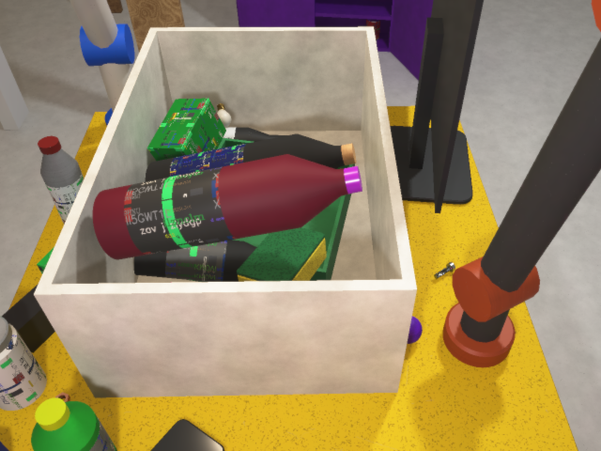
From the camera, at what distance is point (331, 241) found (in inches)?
33.33

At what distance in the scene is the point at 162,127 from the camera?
968mm

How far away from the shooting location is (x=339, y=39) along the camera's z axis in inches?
40.02

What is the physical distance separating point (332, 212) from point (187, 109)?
12.06 inches

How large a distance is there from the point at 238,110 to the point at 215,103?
0.047m

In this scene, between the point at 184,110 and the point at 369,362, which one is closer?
the point at 369,362

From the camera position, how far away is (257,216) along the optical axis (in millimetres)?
637

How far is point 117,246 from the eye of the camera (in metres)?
0.675

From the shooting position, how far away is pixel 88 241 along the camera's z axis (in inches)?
27.93

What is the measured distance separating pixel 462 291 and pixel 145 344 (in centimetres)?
39.4

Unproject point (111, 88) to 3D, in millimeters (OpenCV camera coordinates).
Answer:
(-359, -260, 1094)

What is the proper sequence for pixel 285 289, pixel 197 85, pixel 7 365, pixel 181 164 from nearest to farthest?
pixel 285 289
pixel 7 365
pixel 181 164
pixel 197 85

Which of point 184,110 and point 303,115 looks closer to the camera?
point 184,110

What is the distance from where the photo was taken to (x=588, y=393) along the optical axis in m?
1.520

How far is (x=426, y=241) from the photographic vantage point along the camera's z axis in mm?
935

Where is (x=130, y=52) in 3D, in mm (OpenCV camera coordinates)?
(-314, -322, 1065)

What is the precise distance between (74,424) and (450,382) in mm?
463
